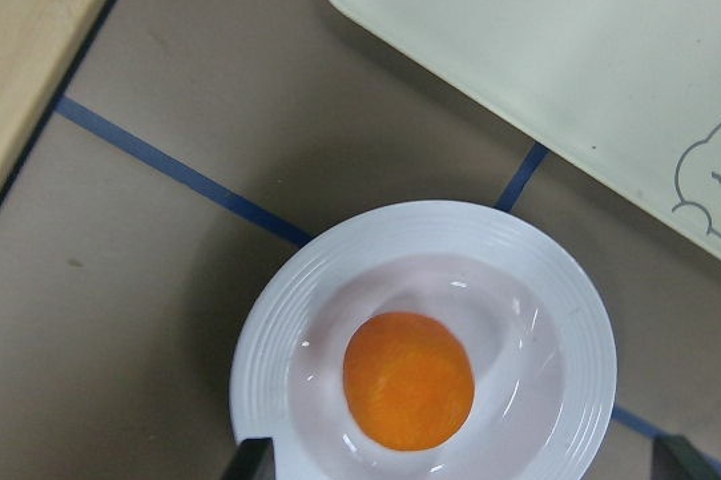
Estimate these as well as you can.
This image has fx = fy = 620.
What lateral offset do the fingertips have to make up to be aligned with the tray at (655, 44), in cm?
13.2 cm to the right
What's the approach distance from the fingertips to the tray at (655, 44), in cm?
22.6 cm
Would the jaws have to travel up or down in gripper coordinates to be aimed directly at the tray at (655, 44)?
up
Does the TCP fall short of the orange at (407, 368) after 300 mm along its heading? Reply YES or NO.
NO
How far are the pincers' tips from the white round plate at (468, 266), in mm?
197 mm
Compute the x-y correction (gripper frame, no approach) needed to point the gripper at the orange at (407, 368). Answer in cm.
1.4 cm to the left, 2.8 cm down
